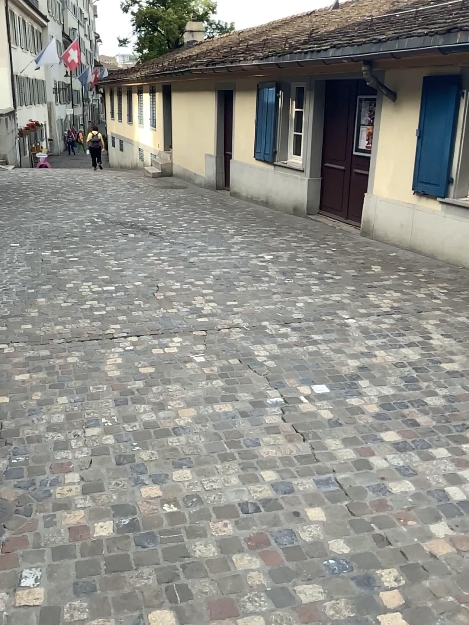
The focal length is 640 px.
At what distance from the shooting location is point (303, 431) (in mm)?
3410

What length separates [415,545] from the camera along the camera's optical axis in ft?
8.49

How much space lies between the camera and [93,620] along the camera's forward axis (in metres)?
2.13

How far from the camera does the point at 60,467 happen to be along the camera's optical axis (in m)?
2.98

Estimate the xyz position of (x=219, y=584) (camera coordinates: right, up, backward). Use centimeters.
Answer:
(-5, -97, -232)

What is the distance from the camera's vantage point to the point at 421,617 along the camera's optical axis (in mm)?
2239

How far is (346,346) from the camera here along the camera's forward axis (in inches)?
178

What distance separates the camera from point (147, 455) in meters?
3.12

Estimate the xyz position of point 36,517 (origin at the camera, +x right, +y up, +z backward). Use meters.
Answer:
(-0.81, -0.84, -2.62)

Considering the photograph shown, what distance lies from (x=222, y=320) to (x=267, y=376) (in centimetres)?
104

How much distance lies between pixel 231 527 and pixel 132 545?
1.34 feet

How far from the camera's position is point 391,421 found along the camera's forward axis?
354cm

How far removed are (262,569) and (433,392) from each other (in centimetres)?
189

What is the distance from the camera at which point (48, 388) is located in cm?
374

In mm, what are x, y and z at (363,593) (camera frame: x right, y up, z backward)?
(460, -999, -2327)

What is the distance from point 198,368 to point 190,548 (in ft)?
5.50

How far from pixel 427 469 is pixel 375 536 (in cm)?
61
